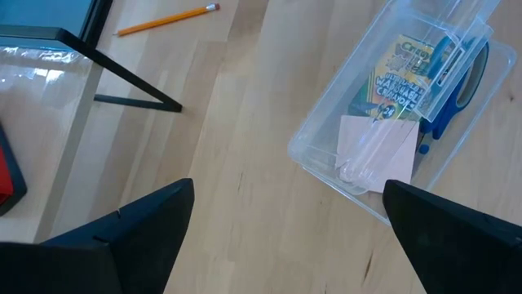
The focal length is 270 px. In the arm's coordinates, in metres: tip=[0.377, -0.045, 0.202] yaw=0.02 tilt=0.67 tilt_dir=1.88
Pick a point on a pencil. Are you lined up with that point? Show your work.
Pencil: pixel (165, 20)
Going straight down, the gripper lands at: (312, 216)
Offset right in the image ≈ -0.213 m
Offset up in the image ≈ 0.304 m
Image right, in the arm's axes = (cos(yaw), sin(yaw)) = (cos(0.02), sin(0.02)) = (1.000, 0.020)
Image up, in the arm's axes = (-sin(yaw), cos(yaw)) = (-0.020, 1.000)
Move = offset right × image right + offset up × image up = -0.213 × (1.000, 0.020) + 0.304 × (-0.020, 1.000) = (-0.219, 0.300) m
Goal = tip + move = (0.377, -0.045) + (-0.219, 0.300) = (0.158, 0.255) m
Distance to move = √((-0.219)² + 0.300²) = 0.371 m
Lined up (within 0.02 m)? 0.371 ≥ 0.02, so no
